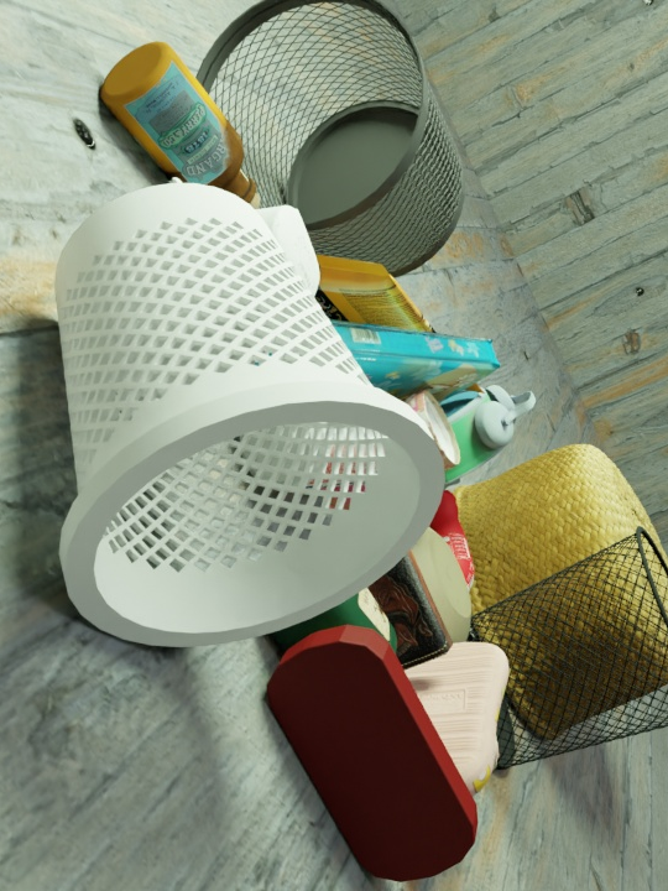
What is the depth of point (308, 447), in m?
0.82
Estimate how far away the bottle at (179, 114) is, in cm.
91.7
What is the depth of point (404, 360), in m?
0.93
